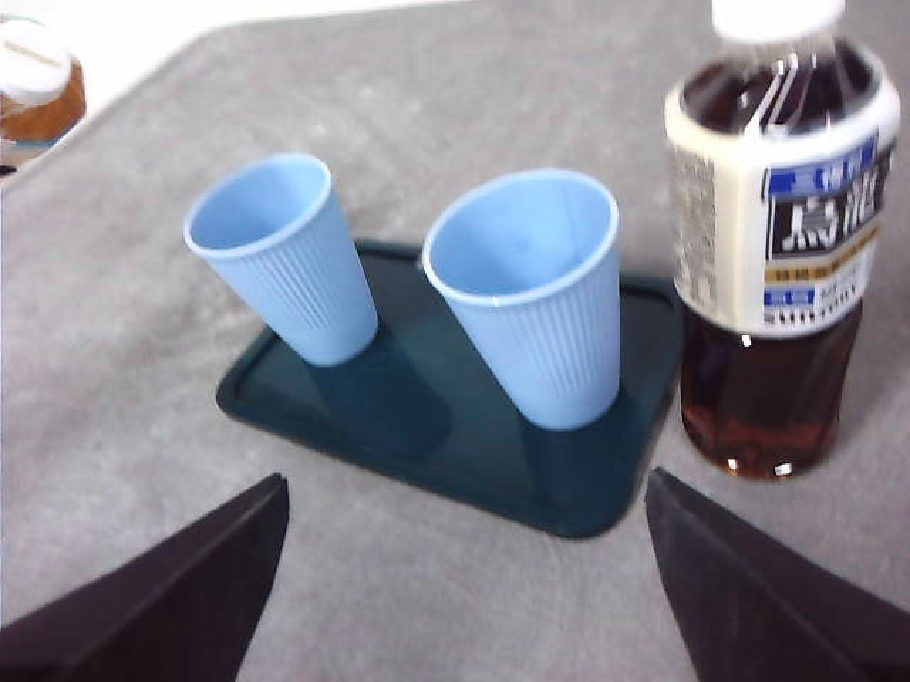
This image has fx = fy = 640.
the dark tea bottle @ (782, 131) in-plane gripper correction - 3.2 inches to the right and 2.4 inches up
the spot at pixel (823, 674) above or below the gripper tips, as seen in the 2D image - below
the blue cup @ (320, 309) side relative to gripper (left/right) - left
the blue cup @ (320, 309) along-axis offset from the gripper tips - 9.2 inches
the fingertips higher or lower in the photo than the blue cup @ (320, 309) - lower
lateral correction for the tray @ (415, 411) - left
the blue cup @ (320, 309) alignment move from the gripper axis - 3.2 inches to the left and 1.6 inches down
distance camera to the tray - 13.9 inches
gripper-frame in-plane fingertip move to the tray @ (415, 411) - 1.1 inches to the left and 3.7 inches down
